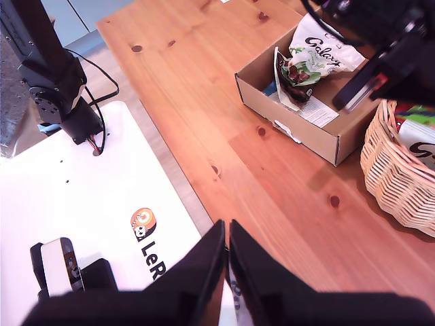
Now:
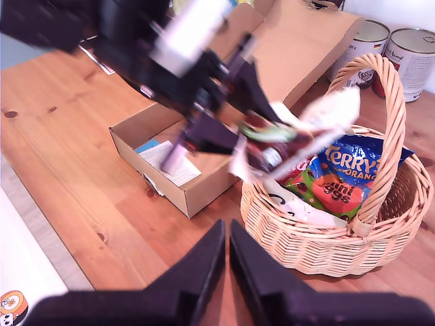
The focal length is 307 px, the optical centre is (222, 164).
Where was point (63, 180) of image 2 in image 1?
[182, 113]
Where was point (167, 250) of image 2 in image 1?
[276, 190]
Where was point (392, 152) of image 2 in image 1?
out of view
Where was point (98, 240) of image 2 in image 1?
[213, 173]
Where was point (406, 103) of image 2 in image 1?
out of view
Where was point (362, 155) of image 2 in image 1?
out of view
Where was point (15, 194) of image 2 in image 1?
[143, 124]
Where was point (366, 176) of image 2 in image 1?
out of view
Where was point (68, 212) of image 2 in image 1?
[186, 144]
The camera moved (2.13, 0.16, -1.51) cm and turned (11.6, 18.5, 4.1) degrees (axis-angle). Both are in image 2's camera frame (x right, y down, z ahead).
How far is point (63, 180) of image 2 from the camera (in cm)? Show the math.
In image 1: (182, 113)
Lens distortion: small
With the camera's turn undone = (182, 113) rotated by (-11.6, -18.5, -4.1) degrees = (72, 181)
Shift in x = 72 − 63 = 9 px, too small to triangulate
Depth by eye ≈ 53.4 cm
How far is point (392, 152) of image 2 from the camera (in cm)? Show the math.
In image 1: out of view, so can't triangulate
Depth by eye ≈ 25.3 cm
